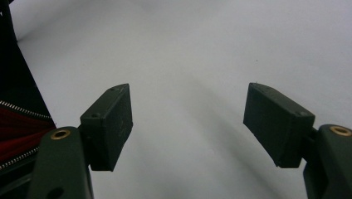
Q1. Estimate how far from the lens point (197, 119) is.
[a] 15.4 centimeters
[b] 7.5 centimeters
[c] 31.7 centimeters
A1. [a]

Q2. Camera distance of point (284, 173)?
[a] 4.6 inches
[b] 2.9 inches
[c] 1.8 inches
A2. [a]

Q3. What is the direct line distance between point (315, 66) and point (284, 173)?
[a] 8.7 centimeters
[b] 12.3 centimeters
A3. [a]

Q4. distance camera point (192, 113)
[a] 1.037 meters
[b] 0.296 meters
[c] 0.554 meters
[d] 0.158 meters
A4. [d]

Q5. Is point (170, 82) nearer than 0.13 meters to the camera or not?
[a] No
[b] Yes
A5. [a]

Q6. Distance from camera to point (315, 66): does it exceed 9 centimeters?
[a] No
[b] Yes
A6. [b]

